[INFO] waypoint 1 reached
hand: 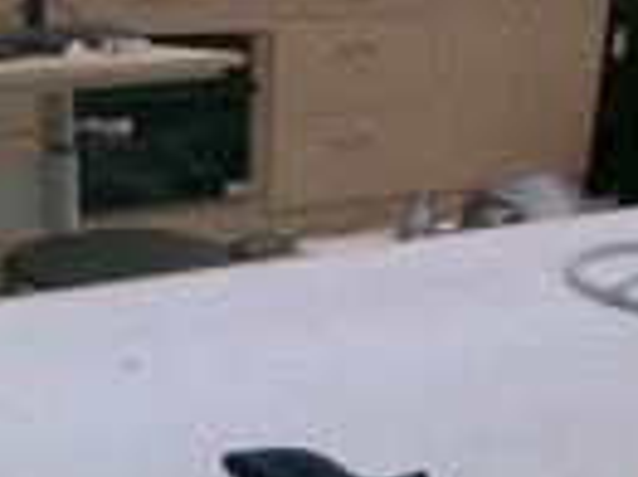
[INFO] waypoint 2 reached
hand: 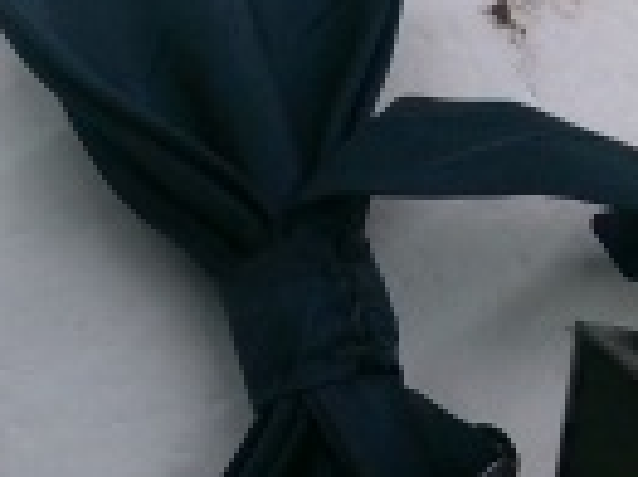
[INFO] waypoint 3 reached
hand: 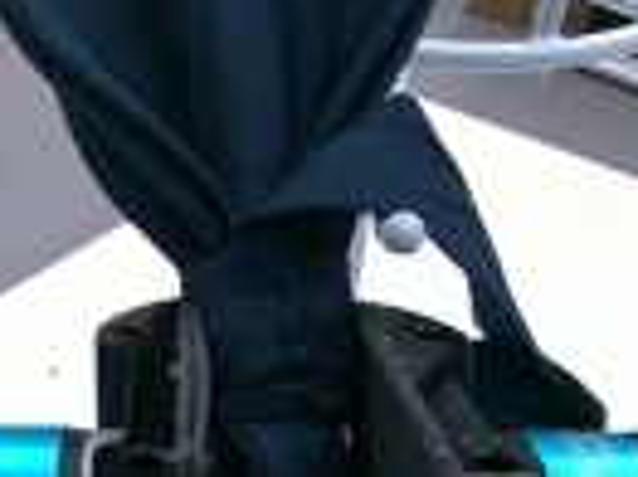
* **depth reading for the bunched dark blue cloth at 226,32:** 0.11 metres
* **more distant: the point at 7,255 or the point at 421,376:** the point at 7,255
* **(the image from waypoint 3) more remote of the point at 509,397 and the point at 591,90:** the point at 591,90
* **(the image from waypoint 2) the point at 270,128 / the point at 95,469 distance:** 0.04 metres
